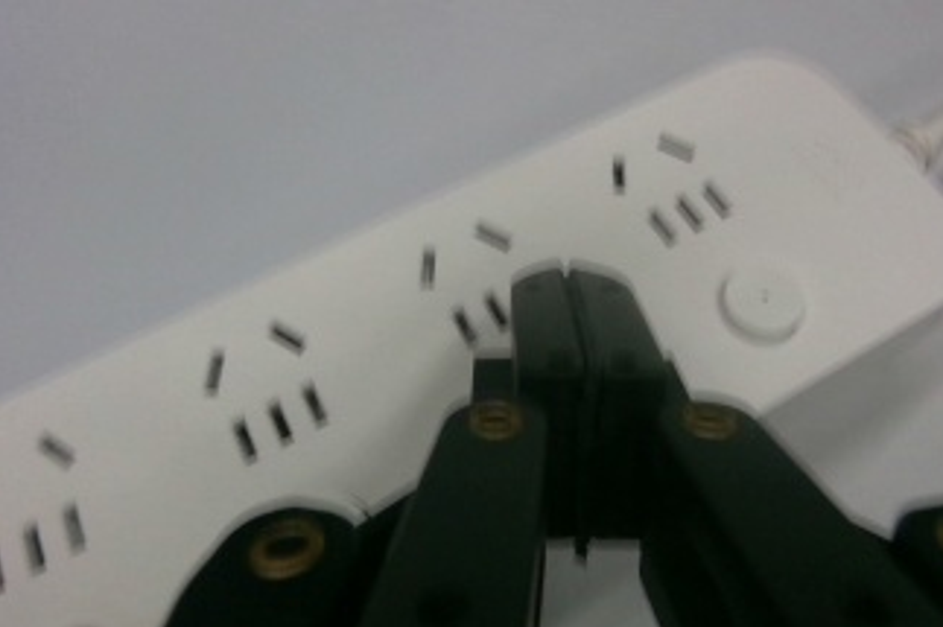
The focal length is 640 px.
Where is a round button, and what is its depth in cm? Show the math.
Location: (760, 304)
Edges: (722, 307), (804, 307)
Size in the image = 804 − 722 = 82 px
Physical size ≈ 1.5 cm
Distance from the camera = focal length × physical size / size in the image = 640 × 1.5 / 82 = 11.7 cm
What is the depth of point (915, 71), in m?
0.18
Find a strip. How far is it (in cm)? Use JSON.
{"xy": [343, 336], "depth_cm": 11.5}
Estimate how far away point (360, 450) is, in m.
0.11
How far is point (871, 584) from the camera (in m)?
0.06
